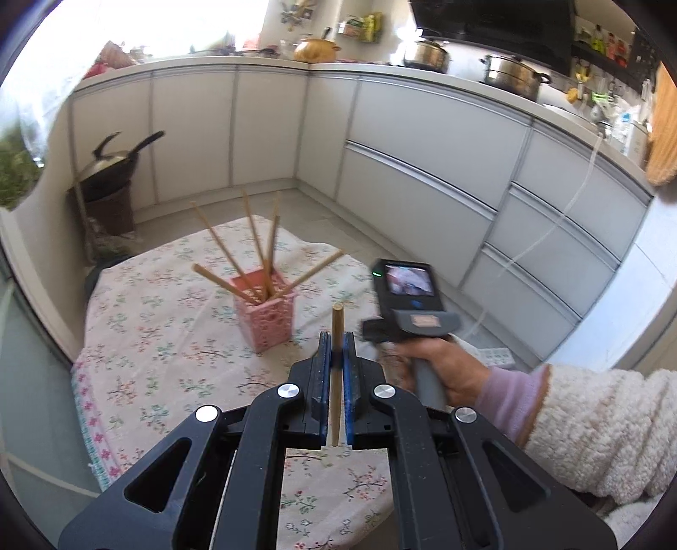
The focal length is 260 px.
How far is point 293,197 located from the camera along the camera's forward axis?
56.06 inches

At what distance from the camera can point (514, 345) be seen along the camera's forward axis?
0.759 metres

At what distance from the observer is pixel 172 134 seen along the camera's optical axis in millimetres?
856

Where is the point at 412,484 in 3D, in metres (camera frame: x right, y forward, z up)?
(0.017, 0.045, -0.048)

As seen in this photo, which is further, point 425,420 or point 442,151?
point 442,151

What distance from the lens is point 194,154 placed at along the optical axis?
39.17 inches

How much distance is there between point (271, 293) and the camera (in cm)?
37.2

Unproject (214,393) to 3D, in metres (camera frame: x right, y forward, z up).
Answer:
(-0.170, 0.302, -0.160)

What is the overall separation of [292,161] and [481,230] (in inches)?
43.24

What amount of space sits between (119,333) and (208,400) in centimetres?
21.3

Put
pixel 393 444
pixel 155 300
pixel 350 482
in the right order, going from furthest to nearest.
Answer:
1. pixel 155 300
2. pixel 350 482
3. pixel 393 444

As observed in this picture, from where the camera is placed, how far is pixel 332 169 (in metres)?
1.199

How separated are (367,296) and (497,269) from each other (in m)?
0.514

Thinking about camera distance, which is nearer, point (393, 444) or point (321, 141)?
point (393, 444)

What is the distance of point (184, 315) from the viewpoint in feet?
1.264

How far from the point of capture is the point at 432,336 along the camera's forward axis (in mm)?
252

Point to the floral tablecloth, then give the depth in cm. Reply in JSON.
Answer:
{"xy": [169, 339], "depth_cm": 34.7}

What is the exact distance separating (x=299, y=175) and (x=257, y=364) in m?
1.299
